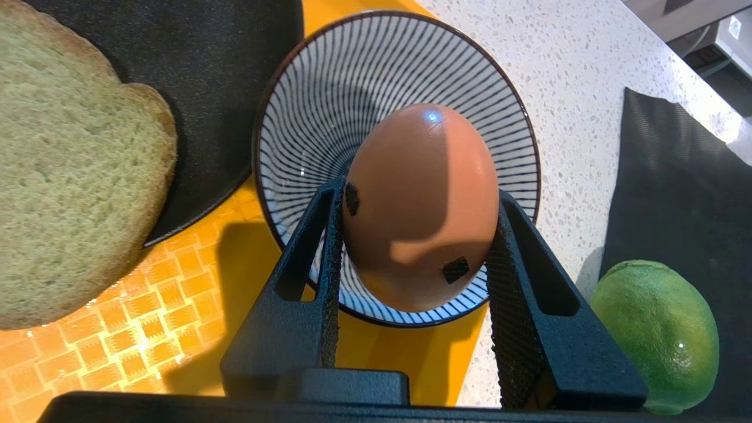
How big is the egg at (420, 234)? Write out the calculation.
Actual span ≈ 5.6 cm
Endpoints: (420, 104), (420, 311)
Span in pixels = 311 - 104 = 207 px
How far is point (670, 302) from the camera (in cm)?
20.5
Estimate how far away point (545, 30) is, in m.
0.253
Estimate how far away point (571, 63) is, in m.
0.261
